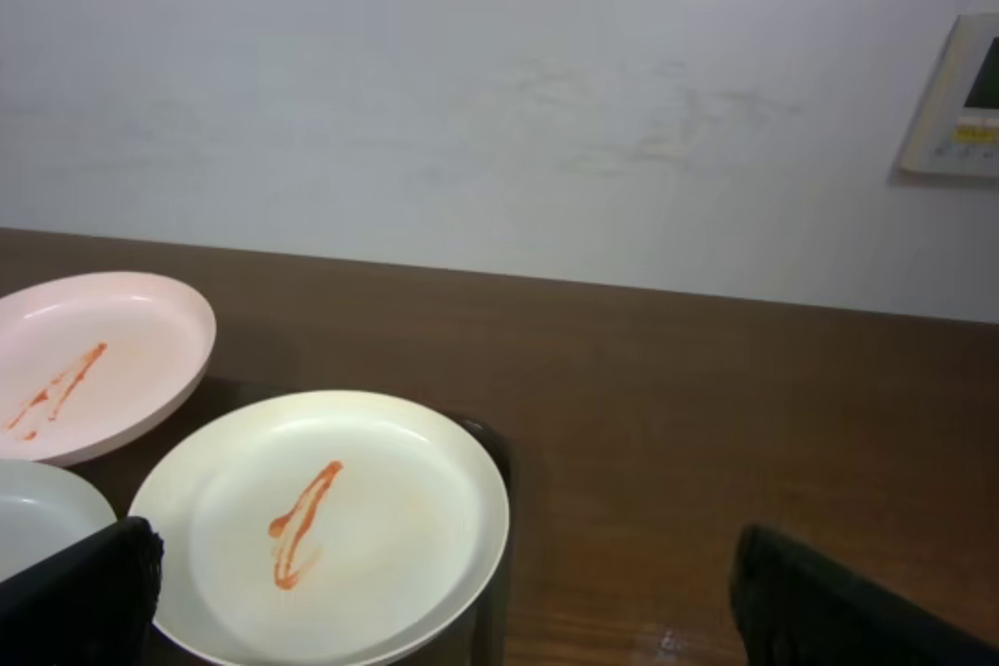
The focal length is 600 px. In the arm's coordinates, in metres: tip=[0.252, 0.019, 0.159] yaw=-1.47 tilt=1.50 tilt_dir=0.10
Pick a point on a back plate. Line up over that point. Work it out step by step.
Back plate: pixel (56, 363)
Where the gripper would land: below the picture
Gap right in the picture ~ -0.257 m
Gap up in the picture ~ 0.277 m
Picture right, in the arm's axes = (cos(yaw), sin(yaw)) = (cos(-1.47), sin(-1.47)) = (0.101, -0.995)
Picture up, in the arm's axes = (-sin(yaw), cos(yaw)) = (0.995, 0.101)
Move = gap right * picture right + gap up * picture up = -0.257 * (0.101, -0.995) + 0.277 * (0.995, 0.101) = (0.250, 0.284) m
Target = tip + move = (0.252, 0.019) + (0.250, 0.284) = (0.502, 0.303) m
Distance to move = sqrt(0.250**2 + 0.284**2) = 0.378 m
Lined up already (within 0.02 m)? 0.378 >= 0.02, so no
